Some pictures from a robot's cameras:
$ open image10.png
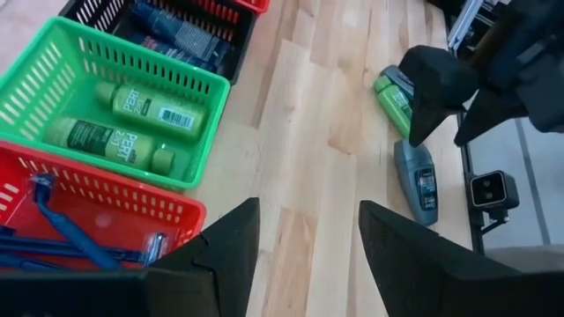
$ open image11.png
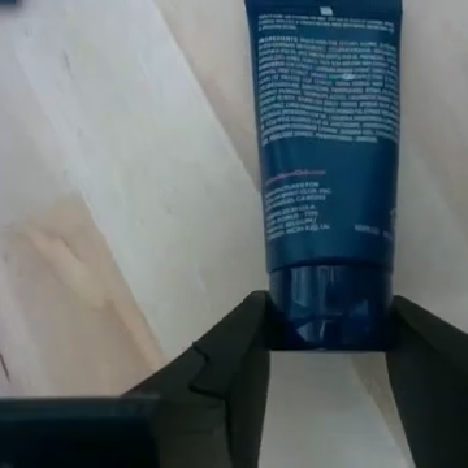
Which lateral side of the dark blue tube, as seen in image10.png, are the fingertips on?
right

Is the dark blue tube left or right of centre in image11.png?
right

